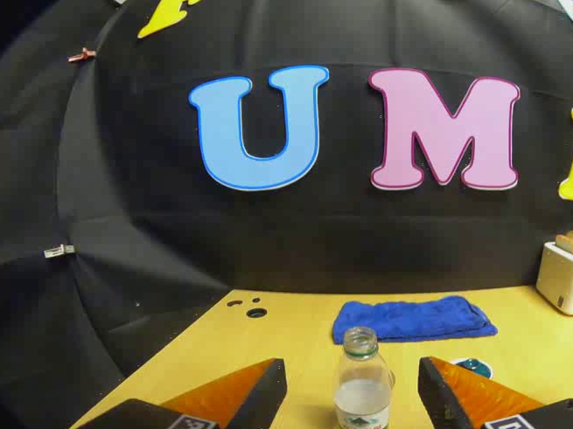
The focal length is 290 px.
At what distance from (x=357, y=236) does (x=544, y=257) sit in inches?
20.73

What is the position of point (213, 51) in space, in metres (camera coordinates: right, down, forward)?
(-0.210, -0.462, 0.581)

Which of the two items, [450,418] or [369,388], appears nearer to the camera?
[450,418]

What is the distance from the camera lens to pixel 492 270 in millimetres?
566

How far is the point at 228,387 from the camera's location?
0.11m

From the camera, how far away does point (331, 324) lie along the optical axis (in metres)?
0.57

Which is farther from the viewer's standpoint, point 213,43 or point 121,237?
point 121,237

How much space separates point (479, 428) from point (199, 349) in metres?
0.58

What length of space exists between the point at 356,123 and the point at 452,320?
518mm

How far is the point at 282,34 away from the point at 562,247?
3.014ft

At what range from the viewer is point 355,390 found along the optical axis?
0.673ft

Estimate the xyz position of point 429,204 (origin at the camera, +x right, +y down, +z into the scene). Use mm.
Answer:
(316, -29, 562)

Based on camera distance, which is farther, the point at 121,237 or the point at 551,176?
the point at 121,237

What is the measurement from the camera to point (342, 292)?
0.68 meters

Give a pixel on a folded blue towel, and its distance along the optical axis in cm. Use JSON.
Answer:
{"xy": [412, 321], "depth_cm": 49.3}

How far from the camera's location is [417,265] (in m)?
0.61

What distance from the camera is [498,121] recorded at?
0.46m

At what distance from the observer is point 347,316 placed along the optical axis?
552mm

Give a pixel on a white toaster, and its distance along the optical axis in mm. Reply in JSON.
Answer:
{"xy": [572, 277], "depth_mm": 371}

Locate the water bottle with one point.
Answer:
(362, 391)
